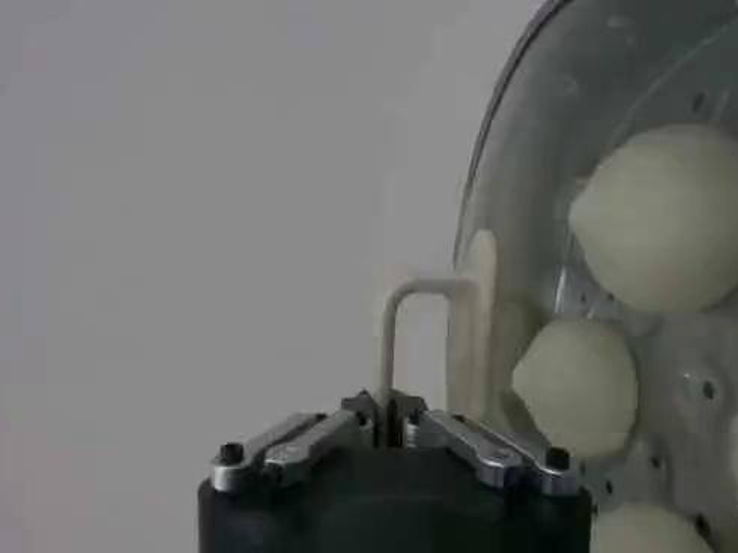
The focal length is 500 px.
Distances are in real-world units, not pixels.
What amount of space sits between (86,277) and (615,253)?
50.4cm

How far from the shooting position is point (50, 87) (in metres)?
0.48

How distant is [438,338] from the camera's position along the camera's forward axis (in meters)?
0.52

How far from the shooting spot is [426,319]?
1.699 feet

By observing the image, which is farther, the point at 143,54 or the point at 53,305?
the point at 53,305

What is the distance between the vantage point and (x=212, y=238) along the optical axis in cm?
50.8

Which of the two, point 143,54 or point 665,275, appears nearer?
point 665,275

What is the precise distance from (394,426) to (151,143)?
1.360ft

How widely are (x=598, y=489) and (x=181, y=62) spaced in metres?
0.49

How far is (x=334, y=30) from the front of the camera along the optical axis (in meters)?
0.47

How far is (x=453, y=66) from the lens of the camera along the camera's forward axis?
467mm

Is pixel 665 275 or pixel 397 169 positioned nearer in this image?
pixel 665 275

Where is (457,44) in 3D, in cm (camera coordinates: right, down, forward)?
(8.2, -21.6, 46.4)

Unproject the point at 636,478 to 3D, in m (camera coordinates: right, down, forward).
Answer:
(0.133, 0.100, 0.245)

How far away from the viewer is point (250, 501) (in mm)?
118

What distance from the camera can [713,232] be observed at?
0.520 feet

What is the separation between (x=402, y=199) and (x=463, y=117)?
0.318ft
